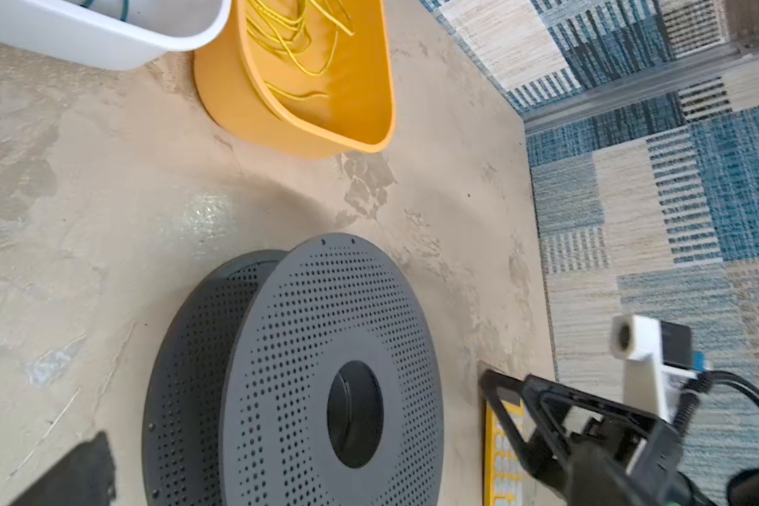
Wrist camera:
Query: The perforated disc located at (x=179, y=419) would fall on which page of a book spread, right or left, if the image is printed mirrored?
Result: right
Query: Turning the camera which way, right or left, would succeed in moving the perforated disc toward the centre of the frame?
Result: left
